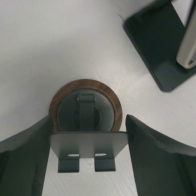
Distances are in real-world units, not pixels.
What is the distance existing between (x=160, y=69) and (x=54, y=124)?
0.514 ft

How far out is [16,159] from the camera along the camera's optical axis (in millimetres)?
74

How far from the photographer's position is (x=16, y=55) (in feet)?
0.631

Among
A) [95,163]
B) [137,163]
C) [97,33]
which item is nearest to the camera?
[137,163]

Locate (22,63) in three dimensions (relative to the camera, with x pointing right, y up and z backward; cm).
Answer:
(-9.4, 4.3, -19.4)

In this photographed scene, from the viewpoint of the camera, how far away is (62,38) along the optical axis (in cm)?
20.0

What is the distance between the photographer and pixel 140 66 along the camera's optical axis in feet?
0.719

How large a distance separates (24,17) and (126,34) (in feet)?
0.426

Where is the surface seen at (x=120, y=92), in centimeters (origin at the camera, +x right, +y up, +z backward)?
(3.0, 0.8, -21.7)

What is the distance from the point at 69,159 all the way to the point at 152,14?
21.0 cm

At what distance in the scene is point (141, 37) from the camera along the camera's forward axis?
0.211 m

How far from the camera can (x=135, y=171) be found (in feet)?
0.387

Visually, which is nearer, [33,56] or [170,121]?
[33,56]

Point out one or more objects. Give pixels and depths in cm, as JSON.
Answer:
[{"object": "empty phone stand", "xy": [86, 143], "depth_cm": 13.2}, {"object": "dark stand", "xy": [162, 53], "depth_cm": 21.6}]

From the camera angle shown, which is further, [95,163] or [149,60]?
[149,60]

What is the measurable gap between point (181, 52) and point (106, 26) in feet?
0.343

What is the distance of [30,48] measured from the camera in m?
0.195

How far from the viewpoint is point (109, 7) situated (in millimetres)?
207
